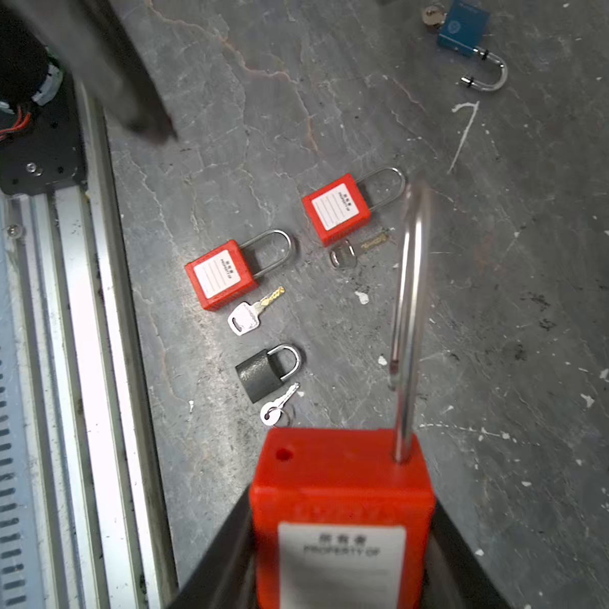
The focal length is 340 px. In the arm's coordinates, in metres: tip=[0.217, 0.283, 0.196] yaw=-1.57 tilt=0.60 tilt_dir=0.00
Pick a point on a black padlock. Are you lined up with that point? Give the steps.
Black padlock: at (260, 377)
Where the gripper would land if lowered vertically: (334, 500)
Gap right in the picture ≈ -0.059 m
Gap up in the picture ≈ 0.022 m
Picture right, in the arm's axes = (cos(yaw), sin(yaw)) = (cos(-1.57), sin(-1.57)) = (0.001, -1.000)
Picture up, in the arm's axes = (-sin(yaw), cos(yaw)) = (1.000, 0.001)
Move = gap right × picture right + gap up × picture up = -0.059 × (0.001, -1.000) + 0.022 × (1.000, 0.001) = (0.022, 0.059) m
Goal = tip + move = (0.217, 0.283) + (0.022, 0.059) = (0.239, 0.342) m
Distance to move = √(0.022² + 0.059²) = 0.063 m
Lined up (within 0.02 m)? 0.063 ≥ 0.02, so no
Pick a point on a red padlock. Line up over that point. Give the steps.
Red padlock: at (337, 210)
Where the gripper would land if lowered vertically: (334, 500)
Gap right in the picture ≈ 0.003 m
Gap up in the picture ≈ 0.146 m
Picture right, in the arm's axes = (cos(yaw), sin(yaw)) = (cos(-1.57), sin(-1.57)) = (0.001, -1.000)
Picture up, in the arm's axes = (-sin(yaw), cos(yaw)) = (1.000, 0.001)
Move = gap right × picture right + gap up × picture up = 0.003 × (0.001, -1.000) + 0.146 × (1.000, 0.001) = (0.146, -0.003) m
Goal = tip + move = (0.217, 0.283) + (0.146, -0.003) = (0.363, 0.280) m
Distance to move = √(0.146² + (-0.003)²) = 0.146 m
Lined up already (within 0.02 m)? 0.146 ≥ 0.02, so no
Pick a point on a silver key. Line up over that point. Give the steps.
Silver key: at (270, 415)
Where the gripper would land if lowered vertically: (334, 500)
Gap right in the picture ≈ -0.052 m
Gap up in the picture ≈ -0.008 m, after correcting for the viewing angle (in raw pixels, the point is above the landing spot)
Picture right, in the arm's axes = (cos(yaw), sin(yaw)) = (cos(-1.57), sin(-1.57)) = (0.001, -1.000)
Picture up, in the arm's axes = (-sin(yaw), cos(yaw)) = (1.000, 0.001)
Move = gap right × picture right + gap up × picture up = -0.052 × (0.001, -1.000) + (-0.008) × (1.000, 0.001) = (-0.008, 0.052) m
Goal = tip + move = (0.217, 0.283) + (-0.008, 0.052) = (0.209, 0.335) m
Distance to move = √((-0.008)² + 0.052²) = 0.053 m
Lined up already (within 0.02 m)? 0.053 ≥ 0.02, so no
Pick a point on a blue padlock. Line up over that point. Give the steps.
Blue padlock: at (466, 20)
Where the gripper would land if lowered vertically: (334, 500)
Gap right in the picture ≈ 0.118 m
Gap up in the picture ≈ 0.309 m
Picture right, in the arm's axes = (cos(yaw), sin(yaw)) = (cos(-1.57), sin(-1.57)) = (0.001, -1.000)
Picture up, in the arm's axes = (-sin(yaw), cos(yaw)) = (1.000, 0.001)
Move = gap right × picture right + gap up × picture up = 0.118 × (0.001, -1.000) + 0.309 × (1.000, 0.001) = (0.309, -0.118) m
Goal = tip + move = (0.217, 0.283) + (0.309, -0.118) = (0.526, 0.165) m
Distance to move = √(0.309² + (-0.118)²) = 0.331 m
Lined up already (within 0.02 m)? 0.331 ≥ 0.02, so no
